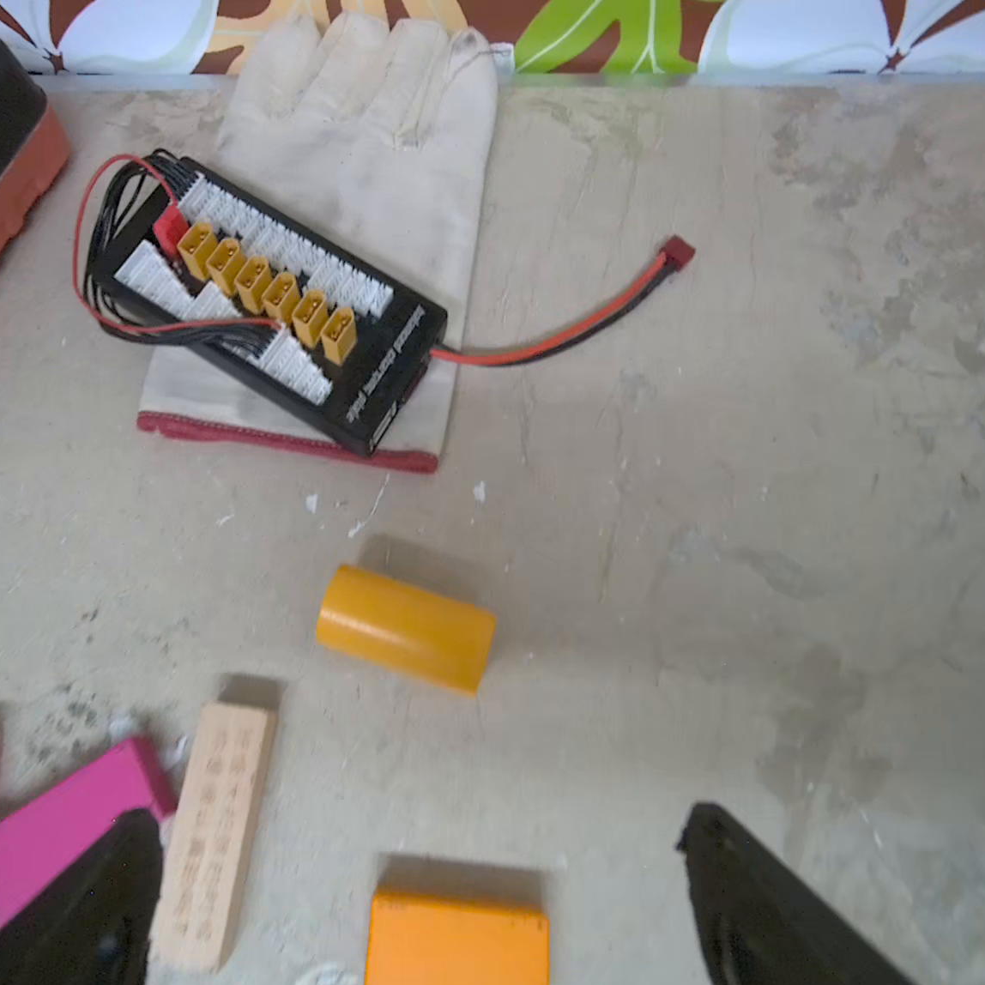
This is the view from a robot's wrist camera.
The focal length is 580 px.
Based on this wrist cam shot, is the orange block left of where the TCP is now?
[1] No
[2] Yes
=> 1
How deep is the yellow-orange cylinder relative to the fingertips, in the gripper's pointing direction?
[1] 22.0 centimeters
[2] 10.1 centimeters
[3] 47.8 centimeters
[4] 4.6 centimeters
=> 2
In which direction and by how much should the end effector translate sideways to align with the black connector board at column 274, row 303?
[1] right: 5.6 centimeters
[2] left: 5.6 centimeters
=> 2
Please check if the fingers are aligned to the yellow-orange cylinder within 1.6 centimeters.
[1] Yes
[2] No
=> 2
In the wrist camera's image, what's the vertical gap between the black connector board and the gripper's pointing direction?
[1] up: 5.2 centimeters
[2] down: 5.2 centimeters
=> 1
